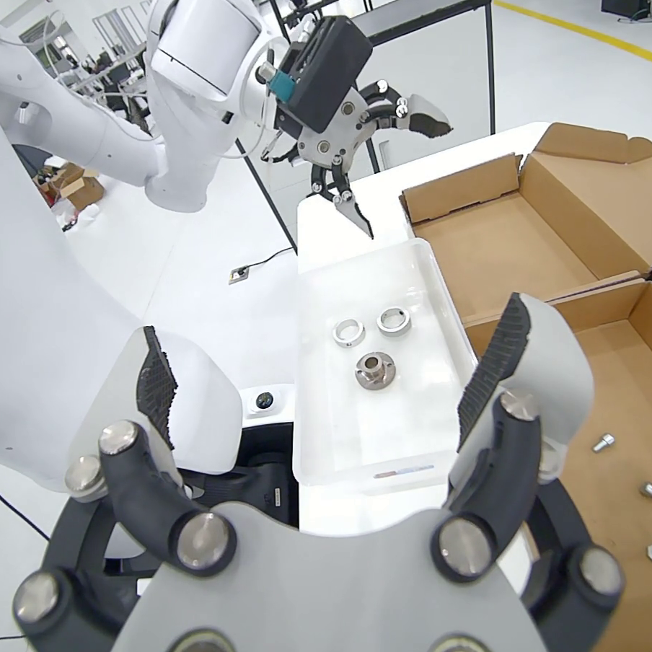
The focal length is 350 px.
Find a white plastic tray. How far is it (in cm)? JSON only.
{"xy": [353, 432], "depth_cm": 43.4}
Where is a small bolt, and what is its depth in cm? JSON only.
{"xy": [648, 490], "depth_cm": 29.1}
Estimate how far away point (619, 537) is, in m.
0.283
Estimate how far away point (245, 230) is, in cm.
237.2
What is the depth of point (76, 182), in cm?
384.8
